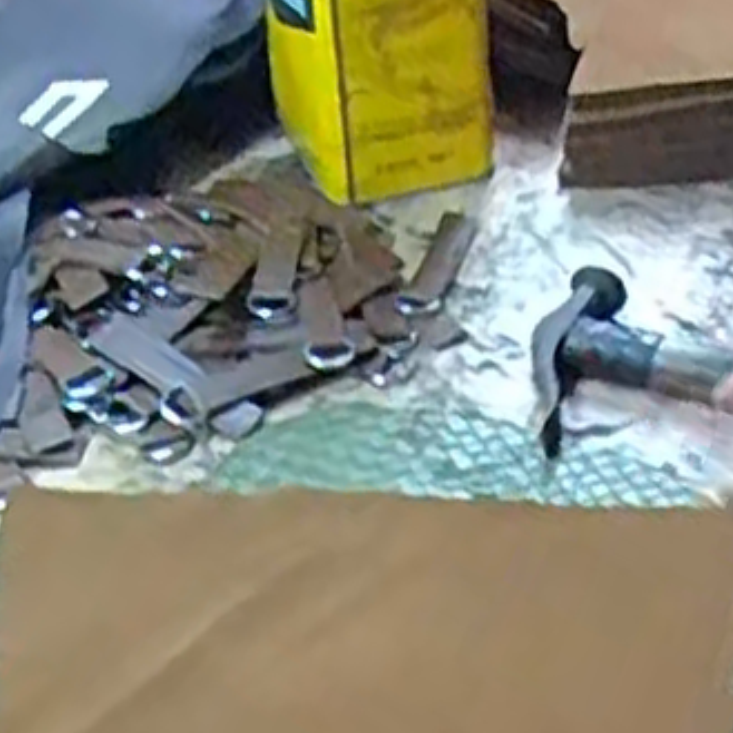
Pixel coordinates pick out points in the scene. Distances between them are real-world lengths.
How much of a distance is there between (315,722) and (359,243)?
1.129 feet

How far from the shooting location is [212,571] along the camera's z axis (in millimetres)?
572

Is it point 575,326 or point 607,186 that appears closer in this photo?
point 575,326

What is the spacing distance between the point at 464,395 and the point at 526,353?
0.047 metres

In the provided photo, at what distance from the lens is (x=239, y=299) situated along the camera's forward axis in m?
0.717

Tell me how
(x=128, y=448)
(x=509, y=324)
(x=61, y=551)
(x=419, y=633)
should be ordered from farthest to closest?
(x=509, y=324) → (x=128, y=448) → (x=61, y=551) → (x=419, y=633)

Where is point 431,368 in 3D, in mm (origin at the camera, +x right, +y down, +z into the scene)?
(32, 1, 698)

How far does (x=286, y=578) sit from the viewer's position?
0.563 m

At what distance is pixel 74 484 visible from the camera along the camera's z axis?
64.1cm

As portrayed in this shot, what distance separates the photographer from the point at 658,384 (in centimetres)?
65.9

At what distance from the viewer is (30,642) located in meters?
0.552

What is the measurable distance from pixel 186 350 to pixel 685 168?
1.116ft

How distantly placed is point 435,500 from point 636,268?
23.3 cm

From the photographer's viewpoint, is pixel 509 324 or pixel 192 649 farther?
pixel 509 324

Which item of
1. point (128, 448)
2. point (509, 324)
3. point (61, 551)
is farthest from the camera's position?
point (509, 324)

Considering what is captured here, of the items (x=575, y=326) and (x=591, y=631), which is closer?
(x=591, y=631)

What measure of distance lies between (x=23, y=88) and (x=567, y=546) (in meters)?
0.554

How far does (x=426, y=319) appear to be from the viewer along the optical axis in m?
0.730

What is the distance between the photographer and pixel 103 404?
678 mm

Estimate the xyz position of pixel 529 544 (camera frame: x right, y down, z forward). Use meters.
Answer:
(0.067, 0.073, 0.577)

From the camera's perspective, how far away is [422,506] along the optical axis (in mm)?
596

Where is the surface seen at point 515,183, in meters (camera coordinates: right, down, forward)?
(0.092, -0.113, 0.871)

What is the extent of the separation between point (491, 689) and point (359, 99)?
1.369ft
